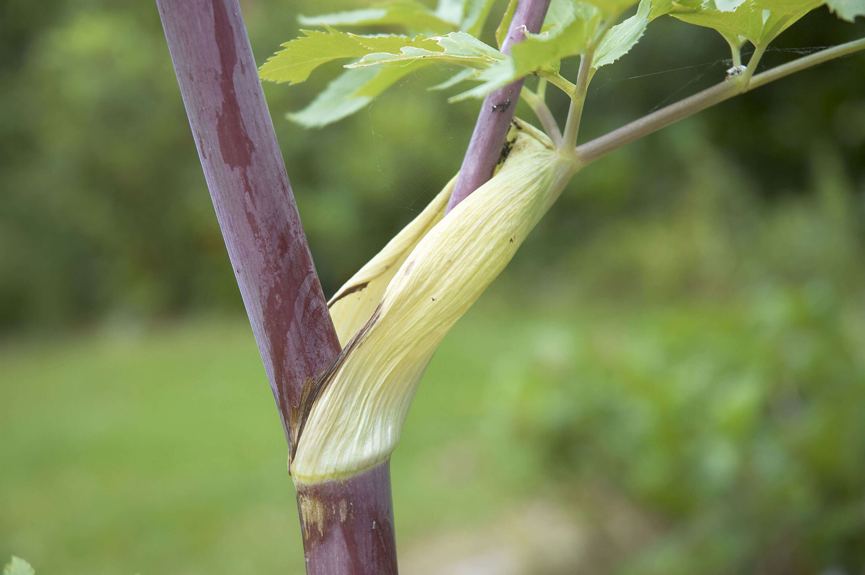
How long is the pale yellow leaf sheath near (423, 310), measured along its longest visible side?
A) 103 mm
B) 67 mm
A

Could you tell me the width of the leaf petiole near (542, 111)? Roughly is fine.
4 mm

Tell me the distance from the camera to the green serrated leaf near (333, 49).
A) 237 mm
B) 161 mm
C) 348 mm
A

